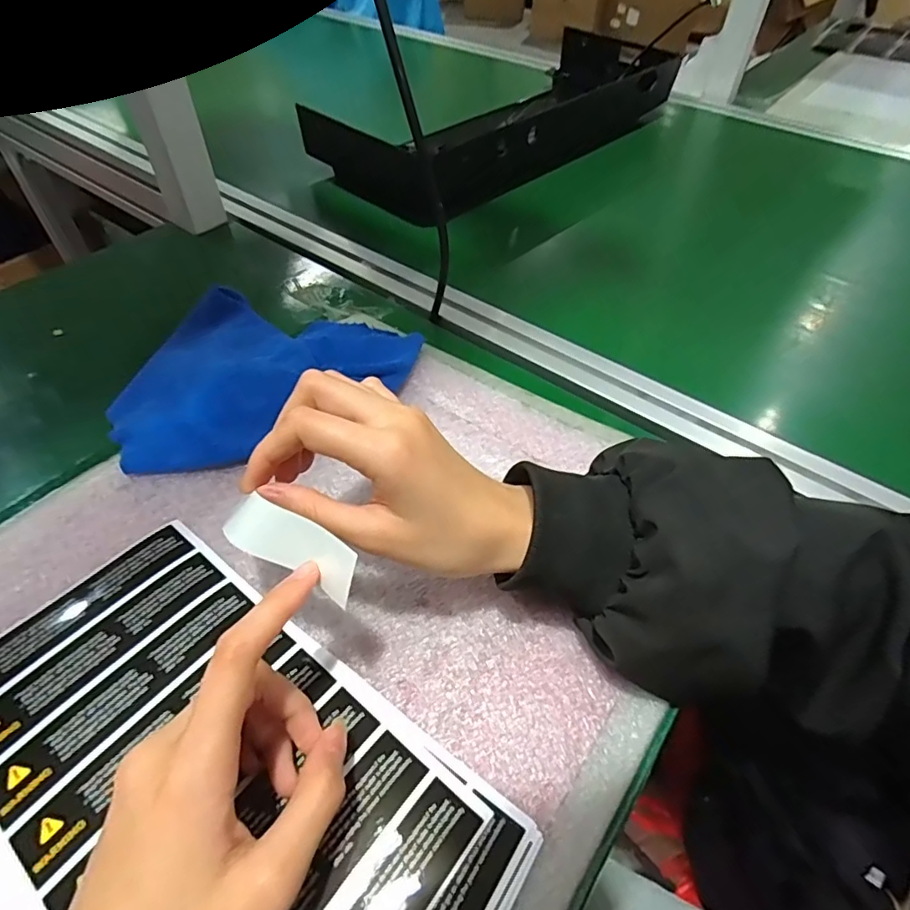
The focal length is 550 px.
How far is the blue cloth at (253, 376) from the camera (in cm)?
39.3
